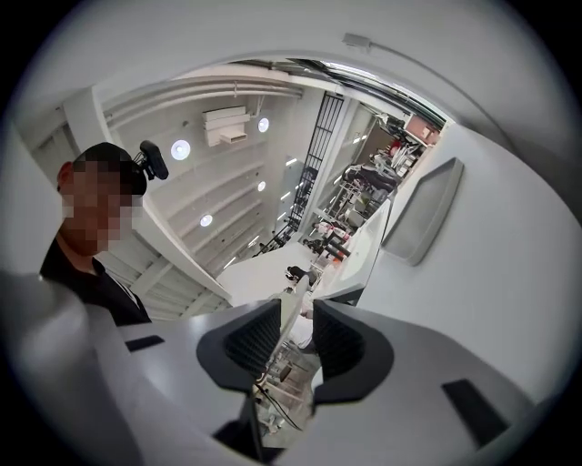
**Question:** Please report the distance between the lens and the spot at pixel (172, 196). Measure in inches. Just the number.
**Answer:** 124.7

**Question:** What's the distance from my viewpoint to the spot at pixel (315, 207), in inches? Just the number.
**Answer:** 250.0

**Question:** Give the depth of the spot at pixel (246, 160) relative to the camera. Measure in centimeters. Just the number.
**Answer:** 486.1

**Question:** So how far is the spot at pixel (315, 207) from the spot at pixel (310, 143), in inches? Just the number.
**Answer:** 111.3

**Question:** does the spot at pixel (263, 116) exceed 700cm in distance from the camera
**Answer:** no

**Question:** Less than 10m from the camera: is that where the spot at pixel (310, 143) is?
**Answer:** yes

